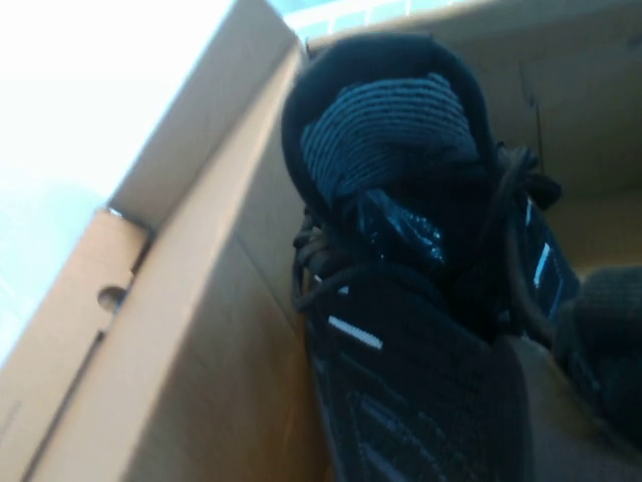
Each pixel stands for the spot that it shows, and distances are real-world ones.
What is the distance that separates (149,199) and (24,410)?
0.13m

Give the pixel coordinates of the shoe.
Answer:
(401, 332)

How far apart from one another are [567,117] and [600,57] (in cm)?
3.6

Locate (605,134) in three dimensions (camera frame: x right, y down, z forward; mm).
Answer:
(148, -60, 315)

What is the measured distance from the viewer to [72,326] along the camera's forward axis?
1.021 ft

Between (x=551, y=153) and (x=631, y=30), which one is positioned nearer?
(x=631, y=30)

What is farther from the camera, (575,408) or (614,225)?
(614,225)

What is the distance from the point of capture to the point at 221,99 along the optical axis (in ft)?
1.01

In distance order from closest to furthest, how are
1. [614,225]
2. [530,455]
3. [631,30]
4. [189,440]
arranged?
1. [530,455]
2. [189,440]
3. [631,30]
4. [614,225]

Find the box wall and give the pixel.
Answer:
(202, 332)

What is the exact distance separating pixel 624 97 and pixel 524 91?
48mm

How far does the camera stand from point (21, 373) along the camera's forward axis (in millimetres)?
293

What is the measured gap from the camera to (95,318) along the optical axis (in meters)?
0.32

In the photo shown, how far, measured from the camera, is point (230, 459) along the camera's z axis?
0.700ft

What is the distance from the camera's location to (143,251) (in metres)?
0.35

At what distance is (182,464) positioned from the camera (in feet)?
0.62

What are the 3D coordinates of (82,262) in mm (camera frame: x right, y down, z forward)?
(-127, 7, 329)

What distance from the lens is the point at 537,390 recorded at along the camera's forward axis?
0.09m

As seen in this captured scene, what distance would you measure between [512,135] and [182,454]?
0.23 m
